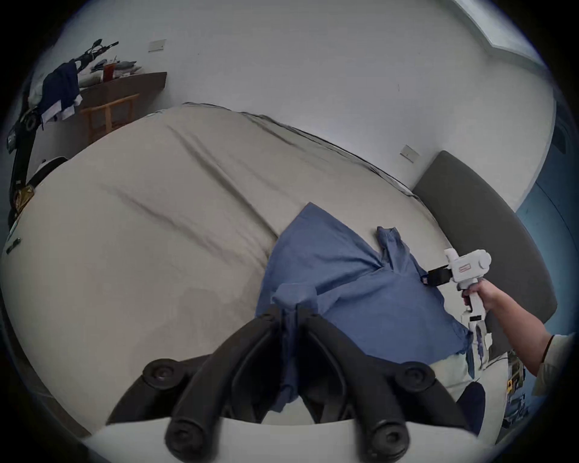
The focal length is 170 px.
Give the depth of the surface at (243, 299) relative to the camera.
22.8 cm
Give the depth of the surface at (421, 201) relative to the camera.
113.8 cm
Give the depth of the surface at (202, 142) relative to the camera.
49.6 cm
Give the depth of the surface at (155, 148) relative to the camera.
38.6 cm
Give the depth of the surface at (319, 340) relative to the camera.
6.7 cm
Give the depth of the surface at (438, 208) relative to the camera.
97.6 cm
